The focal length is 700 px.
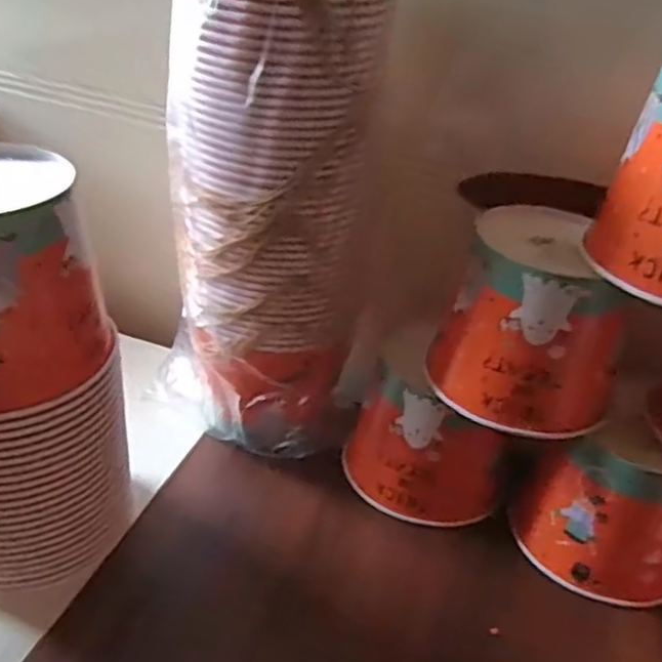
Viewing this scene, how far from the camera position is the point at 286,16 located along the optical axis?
47.7 centimetres

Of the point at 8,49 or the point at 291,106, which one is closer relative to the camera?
the point at 291,106

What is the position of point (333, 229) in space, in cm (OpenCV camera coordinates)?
(0.2, -8.5, 58.6)

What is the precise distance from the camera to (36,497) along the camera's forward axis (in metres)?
0.548

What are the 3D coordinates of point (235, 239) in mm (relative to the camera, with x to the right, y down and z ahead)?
(-79, -75, 576)

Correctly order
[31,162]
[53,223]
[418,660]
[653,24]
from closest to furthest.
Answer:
[53,223] < [31,162] < [418,660] < [653,24]

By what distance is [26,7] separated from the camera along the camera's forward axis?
2.974 ft

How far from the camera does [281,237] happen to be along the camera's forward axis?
574 millimetres

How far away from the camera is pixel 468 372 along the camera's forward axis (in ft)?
1.850

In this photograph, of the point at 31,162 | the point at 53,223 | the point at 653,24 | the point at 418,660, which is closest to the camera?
the point at 53,223

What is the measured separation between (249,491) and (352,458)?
0.104 m

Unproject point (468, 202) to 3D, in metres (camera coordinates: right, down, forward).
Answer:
(0.134, -0.125, 0.685)

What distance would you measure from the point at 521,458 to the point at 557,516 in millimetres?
72

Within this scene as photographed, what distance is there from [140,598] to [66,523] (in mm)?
87

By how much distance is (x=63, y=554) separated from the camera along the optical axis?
1.872ft

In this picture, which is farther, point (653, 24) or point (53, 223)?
point (653, 24)

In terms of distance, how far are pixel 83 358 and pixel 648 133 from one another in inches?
16.47

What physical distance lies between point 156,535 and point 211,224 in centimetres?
26.8

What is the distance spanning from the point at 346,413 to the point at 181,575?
0.786 feet

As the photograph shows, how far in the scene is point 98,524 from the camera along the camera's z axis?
23.15 inches

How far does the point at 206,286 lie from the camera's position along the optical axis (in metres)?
0.624

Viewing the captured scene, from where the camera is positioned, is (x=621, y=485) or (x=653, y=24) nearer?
(x=621, y=485)

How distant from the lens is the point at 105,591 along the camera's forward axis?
1.802 feet
